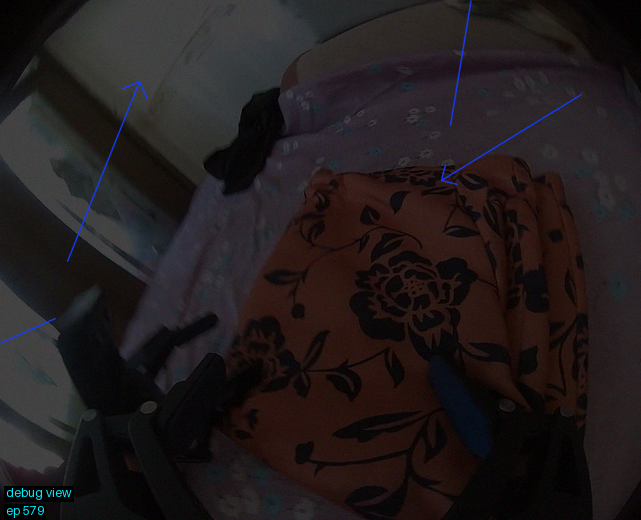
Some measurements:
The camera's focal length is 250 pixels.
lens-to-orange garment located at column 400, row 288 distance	13.4 cm
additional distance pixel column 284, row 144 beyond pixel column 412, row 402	42.6 cm
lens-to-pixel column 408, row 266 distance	14.2 cm
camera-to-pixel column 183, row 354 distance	30.8 cm
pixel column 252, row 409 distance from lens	12.4 cm
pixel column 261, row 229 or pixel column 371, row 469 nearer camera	pixel column 371, row 469
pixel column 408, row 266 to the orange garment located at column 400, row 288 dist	1.7 cm
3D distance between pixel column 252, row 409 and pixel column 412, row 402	8.8 cm
